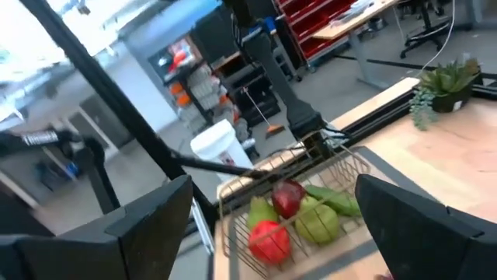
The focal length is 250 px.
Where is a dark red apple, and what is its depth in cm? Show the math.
Position in the image: (289, 190)
Opposite edges: (275, 209), (300, 184)
Apparent span = sqrt((300 - 275)**2 + (209 - 184)**2) = 35 px
Actual span ~ 7.7 cm
Depth = focal length * actual span / apparent span = 250 * 7.7 / 35 = 55.0 cm
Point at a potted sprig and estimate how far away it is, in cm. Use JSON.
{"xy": [444, 90], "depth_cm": 54.4}
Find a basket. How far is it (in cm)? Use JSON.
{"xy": [327, 166], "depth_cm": 65.4}
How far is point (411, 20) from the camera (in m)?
3.39
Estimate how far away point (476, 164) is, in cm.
43.9
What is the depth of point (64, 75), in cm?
428.0
